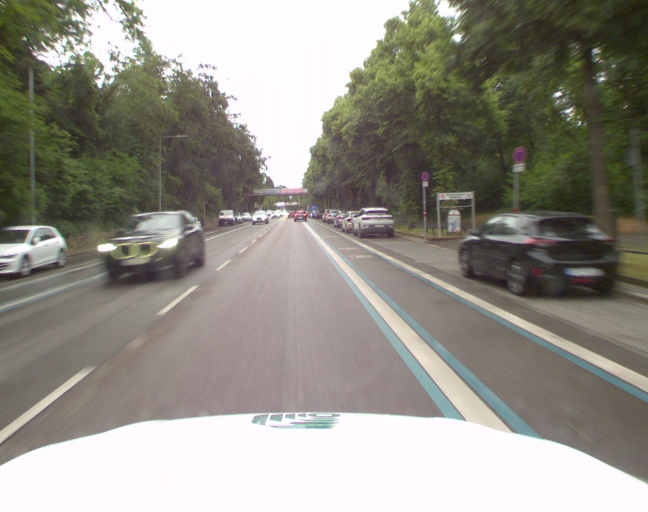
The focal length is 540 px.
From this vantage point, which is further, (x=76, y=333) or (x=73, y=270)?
(x=73, y=270)

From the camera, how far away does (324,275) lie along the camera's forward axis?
42.2ft

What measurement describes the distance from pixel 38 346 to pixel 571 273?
794 cm

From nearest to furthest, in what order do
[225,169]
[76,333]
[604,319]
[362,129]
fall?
[76,333]
[604,319]
[362,129]
[225,169]

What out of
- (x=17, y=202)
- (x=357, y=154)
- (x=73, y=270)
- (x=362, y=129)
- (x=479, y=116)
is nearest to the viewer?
(x=73, y=270)

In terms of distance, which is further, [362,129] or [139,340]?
[362,129]

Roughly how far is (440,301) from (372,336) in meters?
2.75

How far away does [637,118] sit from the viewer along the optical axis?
22.1 meters

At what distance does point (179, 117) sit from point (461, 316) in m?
47.5

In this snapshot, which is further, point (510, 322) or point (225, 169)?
point (225, 169)

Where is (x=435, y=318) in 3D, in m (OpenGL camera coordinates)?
(1.50, -0.83, -7.74)

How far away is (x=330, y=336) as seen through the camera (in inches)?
266

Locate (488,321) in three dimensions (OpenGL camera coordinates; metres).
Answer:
(2.13, -0.83, -7.44)

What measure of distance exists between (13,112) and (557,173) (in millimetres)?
24419

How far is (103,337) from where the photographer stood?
6.77 metres

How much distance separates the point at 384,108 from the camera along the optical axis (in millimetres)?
25430

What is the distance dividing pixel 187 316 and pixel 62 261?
12.3 m

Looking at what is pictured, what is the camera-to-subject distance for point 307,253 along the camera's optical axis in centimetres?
1942

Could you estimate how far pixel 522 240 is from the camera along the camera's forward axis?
974cm

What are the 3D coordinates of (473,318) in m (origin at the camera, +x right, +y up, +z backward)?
(1.98, -0.81, -7.59)

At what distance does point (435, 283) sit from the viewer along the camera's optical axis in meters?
11.1

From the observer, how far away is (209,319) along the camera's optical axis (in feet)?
25.5

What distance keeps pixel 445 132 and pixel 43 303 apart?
64.9 ft
